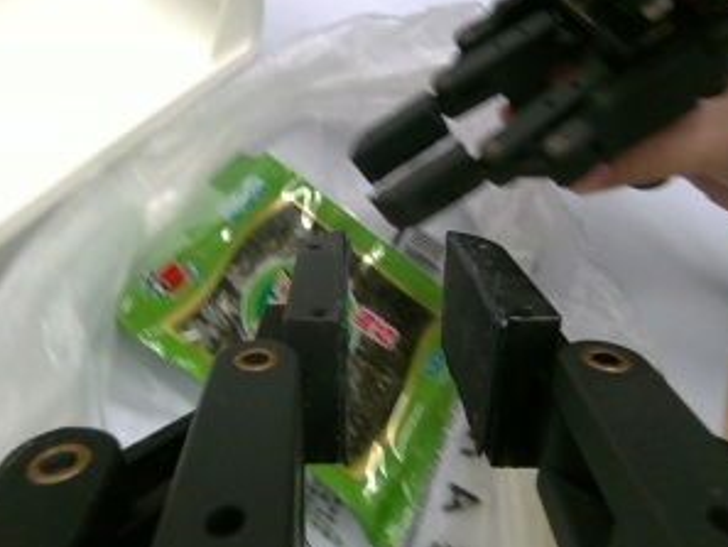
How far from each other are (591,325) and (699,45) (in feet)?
0.540

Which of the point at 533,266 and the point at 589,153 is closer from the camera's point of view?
the point at 589,153

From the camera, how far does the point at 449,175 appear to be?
0.641ft

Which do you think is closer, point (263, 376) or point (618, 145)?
point (263, 376)

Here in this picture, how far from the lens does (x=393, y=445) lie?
210 mm

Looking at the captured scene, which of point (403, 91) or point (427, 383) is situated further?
point (403, 91)

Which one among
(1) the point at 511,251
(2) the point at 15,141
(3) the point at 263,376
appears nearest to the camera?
(3) the point at 263,376

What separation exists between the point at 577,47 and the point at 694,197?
24.8 cm

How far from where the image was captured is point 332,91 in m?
0.317

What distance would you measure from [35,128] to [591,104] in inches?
9.46

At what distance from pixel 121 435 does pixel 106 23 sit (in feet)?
0.742

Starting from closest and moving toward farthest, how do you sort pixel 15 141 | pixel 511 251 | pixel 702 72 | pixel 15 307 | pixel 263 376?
pixel 263 376, pixel 702 72, pixel 15 307, pixel 15 141, pixel 511 251

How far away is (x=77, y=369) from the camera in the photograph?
0.660 feet

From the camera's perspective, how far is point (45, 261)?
21.4cm

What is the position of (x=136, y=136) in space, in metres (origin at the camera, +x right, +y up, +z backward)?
(-0.105, 0.063, -0.241)

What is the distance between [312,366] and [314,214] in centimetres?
17.2

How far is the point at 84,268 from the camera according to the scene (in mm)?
219

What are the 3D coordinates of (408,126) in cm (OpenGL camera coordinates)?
(1.7, 5.9, -21.4)

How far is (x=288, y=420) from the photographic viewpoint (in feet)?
0.201

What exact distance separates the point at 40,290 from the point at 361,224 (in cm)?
14.0

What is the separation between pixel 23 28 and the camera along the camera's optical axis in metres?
0.268

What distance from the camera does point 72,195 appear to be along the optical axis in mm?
223

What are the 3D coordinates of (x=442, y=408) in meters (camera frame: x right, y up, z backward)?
(0.033, -0.057, -0.225)
